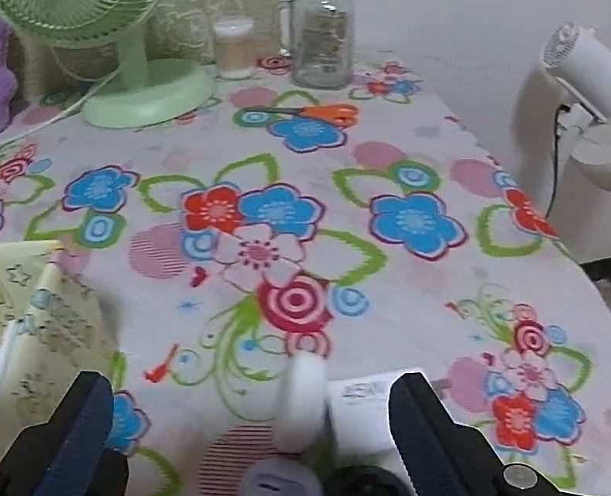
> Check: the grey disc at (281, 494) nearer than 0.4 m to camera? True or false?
true
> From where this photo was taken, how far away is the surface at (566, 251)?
0.360 m
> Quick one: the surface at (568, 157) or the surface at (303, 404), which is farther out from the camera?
the surface at (568, 157)
